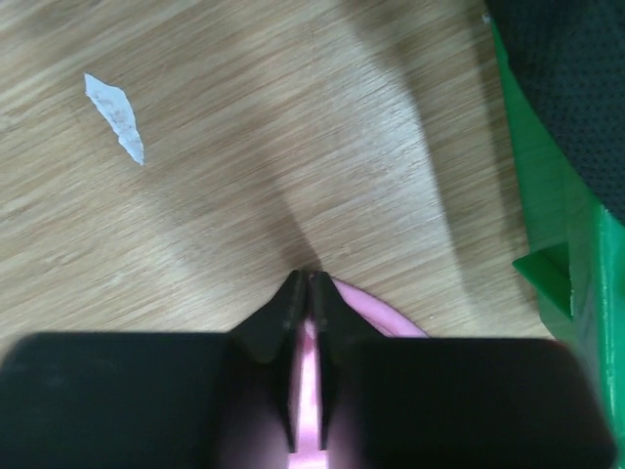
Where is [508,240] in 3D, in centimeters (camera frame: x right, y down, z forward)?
(7.8, 0.3, 15.3)

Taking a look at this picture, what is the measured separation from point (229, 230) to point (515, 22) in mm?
108

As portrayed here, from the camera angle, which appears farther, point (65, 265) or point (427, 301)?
point (427, 301)

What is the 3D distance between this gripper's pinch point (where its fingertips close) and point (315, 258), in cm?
0.9

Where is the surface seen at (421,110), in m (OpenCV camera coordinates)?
(0.036, -0.041, 0.127)

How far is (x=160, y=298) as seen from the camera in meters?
0.153

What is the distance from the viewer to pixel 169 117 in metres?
0.122

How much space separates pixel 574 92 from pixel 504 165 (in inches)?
3.15

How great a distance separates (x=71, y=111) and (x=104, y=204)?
0.032 meters

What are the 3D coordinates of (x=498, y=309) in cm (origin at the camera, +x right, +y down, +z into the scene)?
(8.2, 3.3, 16.9)

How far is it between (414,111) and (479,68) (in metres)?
0.024

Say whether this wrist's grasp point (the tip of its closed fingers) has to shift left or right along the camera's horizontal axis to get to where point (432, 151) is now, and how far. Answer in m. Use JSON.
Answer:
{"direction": "right", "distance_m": 0.044}

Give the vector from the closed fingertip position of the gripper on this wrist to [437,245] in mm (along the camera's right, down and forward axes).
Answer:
(52, -13, 2)

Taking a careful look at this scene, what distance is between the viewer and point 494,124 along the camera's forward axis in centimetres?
13.1

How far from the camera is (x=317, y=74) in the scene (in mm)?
119

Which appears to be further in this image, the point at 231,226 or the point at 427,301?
the point at 427,301

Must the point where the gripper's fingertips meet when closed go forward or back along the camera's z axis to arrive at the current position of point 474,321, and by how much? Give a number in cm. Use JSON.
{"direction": "forward", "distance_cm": 2.2}

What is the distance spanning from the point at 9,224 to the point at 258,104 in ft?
0.323

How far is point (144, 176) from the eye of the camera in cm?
13.0

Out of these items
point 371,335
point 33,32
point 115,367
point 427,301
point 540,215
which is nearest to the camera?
point 115,367

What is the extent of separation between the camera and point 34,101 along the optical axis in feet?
0.383

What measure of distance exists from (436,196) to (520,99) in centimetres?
4.2

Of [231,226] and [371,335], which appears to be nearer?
[371,335]

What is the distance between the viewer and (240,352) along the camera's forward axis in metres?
0.037

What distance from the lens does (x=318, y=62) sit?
118mm

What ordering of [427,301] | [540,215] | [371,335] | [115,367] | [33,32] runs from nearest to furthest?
[115,367]
[371,335]
[33,32]
[540,215]
[427,301]

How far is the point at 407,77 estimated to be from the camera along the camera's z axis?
0.400ft
